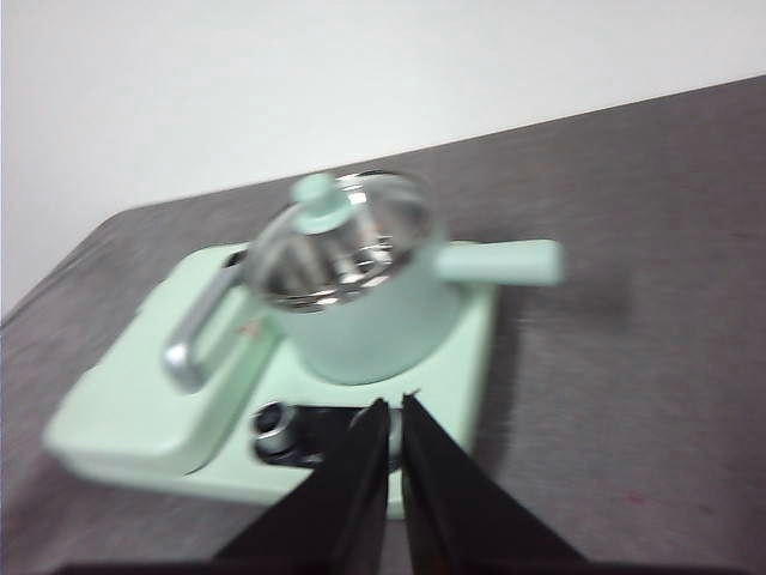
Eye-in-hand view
remaining fingertip advance to the chrome handle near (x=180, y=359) (millimetres) = 251
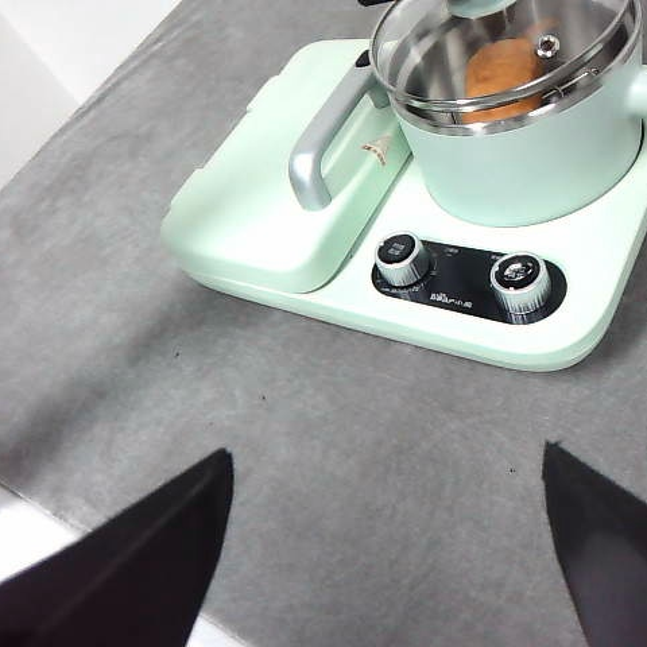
remaining fingertip advance to the chrome handle near (x=359, y=81) (millimetres) = 367
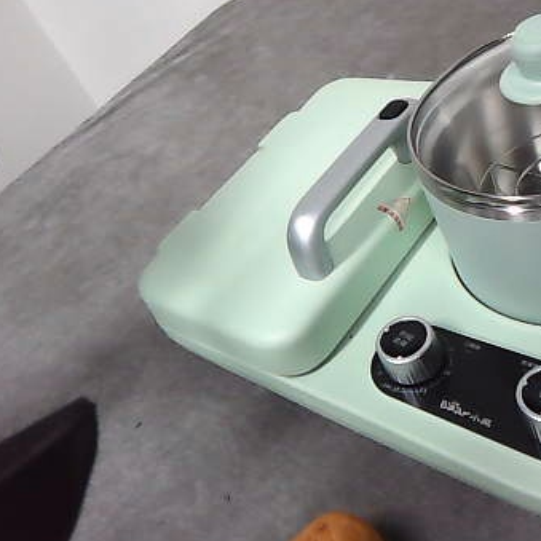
remaining fingertip advance to the knob near (x=409, y=348) (millimetres) = 232
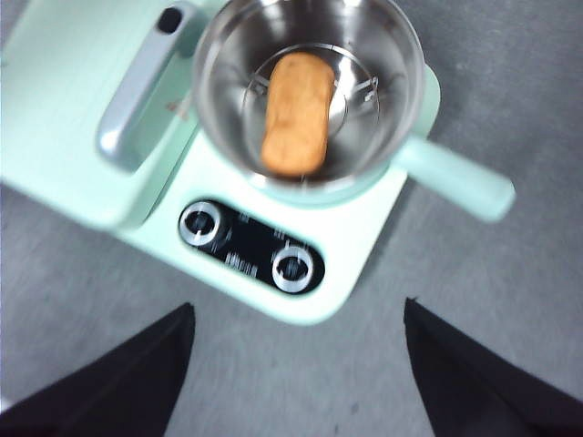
remaining fingertip advance to the knob near (x=292, y=268) (millimetres) = 187
